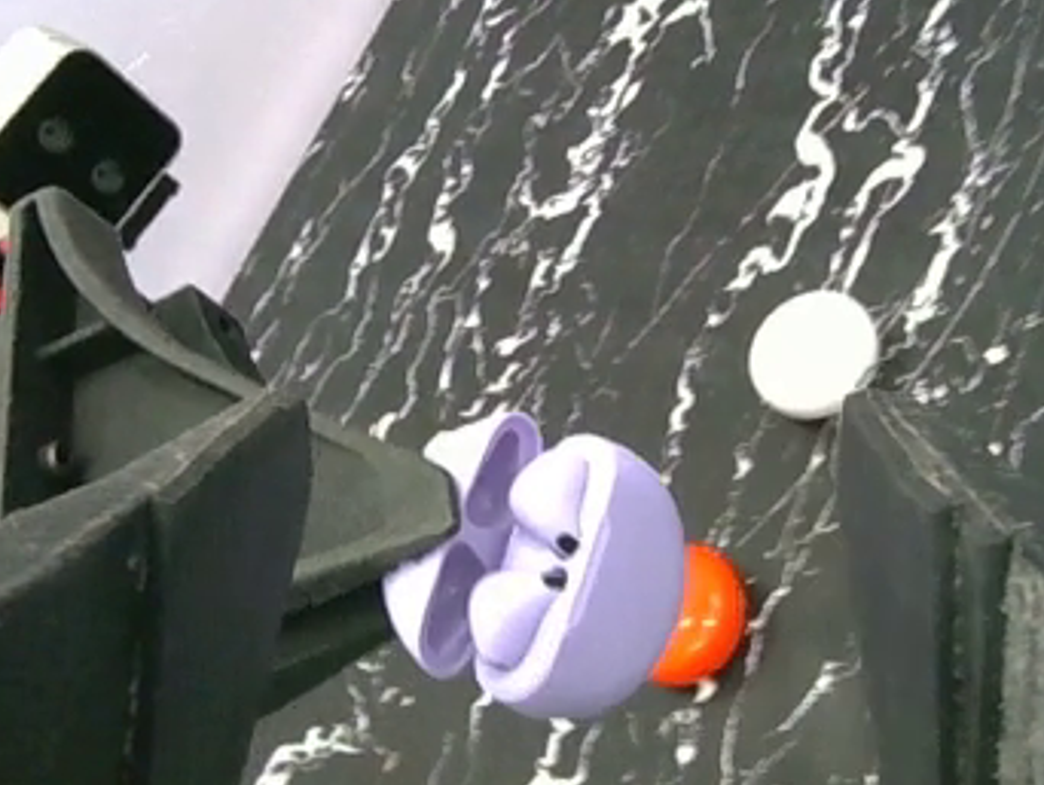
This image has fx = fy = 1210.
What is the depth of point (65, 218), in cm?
24.4
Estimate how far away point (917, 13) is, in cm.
52.7
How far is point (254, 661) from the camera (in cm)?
12.1
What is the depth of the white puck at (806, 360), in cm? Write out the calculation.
Actual span ≈ 5.0 cm
Edge pixels: (765, 402), (860, 307)
Apparent span = sqrt((860 - 765)^2 + (402 - 307)^2) = 134 px
Distance from the camera = focal length * actual span / apparent span = 1210 * 5.0 / 134 = 45.1 cm
